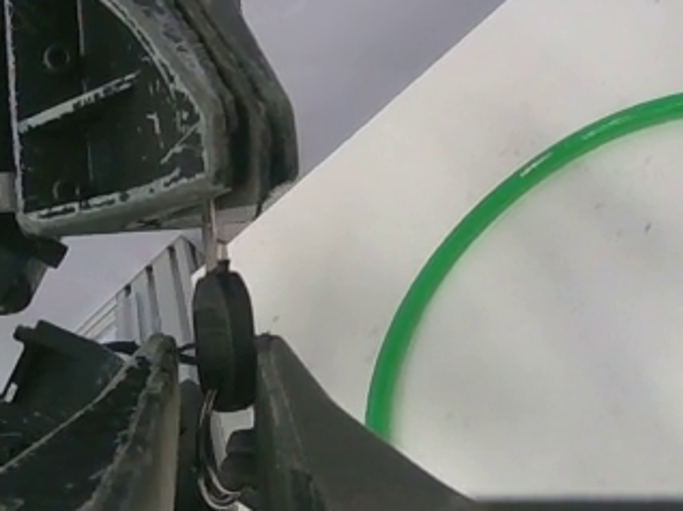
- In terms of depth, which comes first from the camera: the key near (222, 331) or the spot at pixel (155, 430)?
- The nearer one is the spot at pixel (155, 430).
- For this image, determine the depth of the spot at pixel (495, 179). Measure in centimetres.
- Roughly 53.7 cm.
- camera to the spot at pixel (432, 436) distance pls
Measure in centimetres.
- 43.4 cm, roughly.
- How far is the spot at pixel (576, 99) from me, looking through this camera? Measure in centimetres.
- It's roughly 53.5 cm from the lens.
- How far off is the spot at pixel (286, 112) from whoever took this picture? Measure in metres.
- Looks like 0.128 m.
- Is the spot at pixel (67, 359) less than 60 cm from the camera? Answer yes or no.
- Yes
